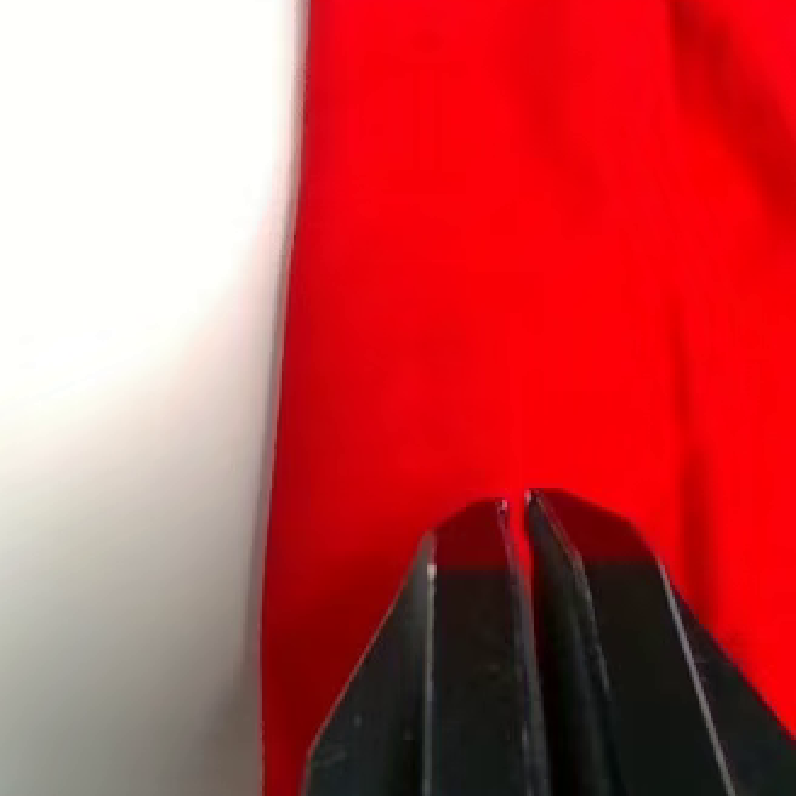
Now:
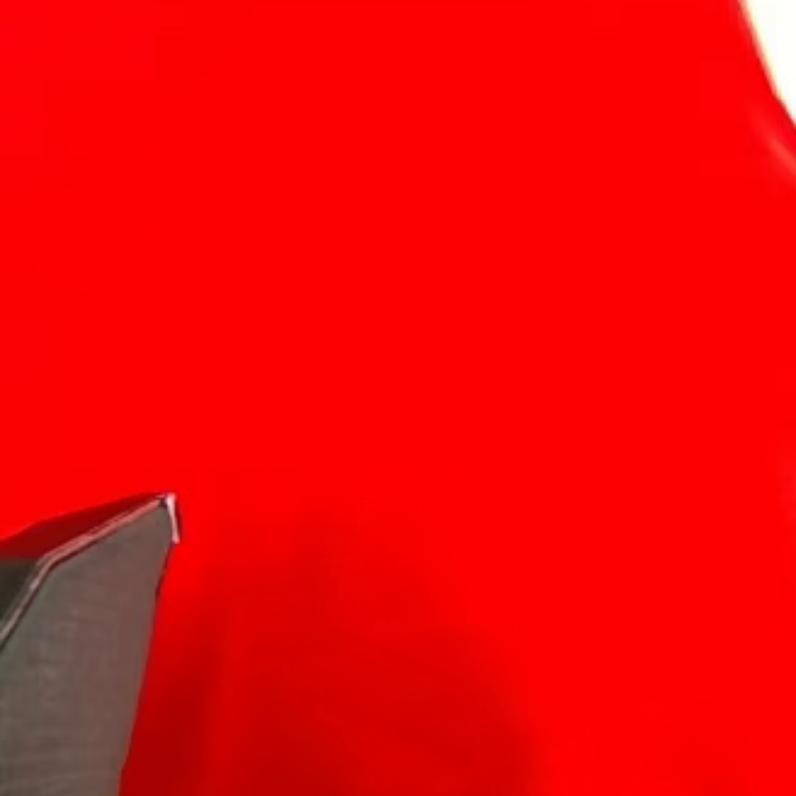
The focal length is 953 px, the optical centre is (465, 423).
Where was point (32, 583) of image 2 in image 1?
on the gripper
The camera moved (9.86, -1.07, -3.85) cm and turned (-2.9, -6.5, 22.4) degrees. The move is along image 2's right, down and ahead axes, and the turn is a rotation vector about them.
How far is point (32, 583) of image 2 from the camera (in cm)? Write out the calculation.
Same point in image 1: it moves with the camera, so can't triangulate
Depth by eye ≈ 7.0 cm
